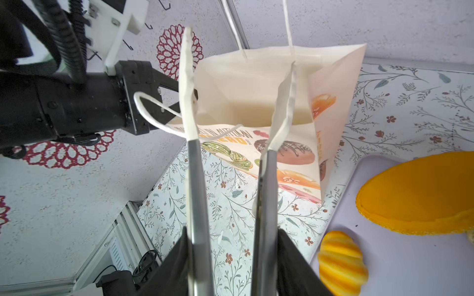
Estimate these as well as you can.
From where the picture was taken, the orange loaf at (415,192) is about 246mm away.
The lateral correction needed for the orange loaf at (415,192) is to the right.
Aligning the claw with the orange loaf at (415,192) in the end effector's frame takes 271mm to the right and 83mm down.
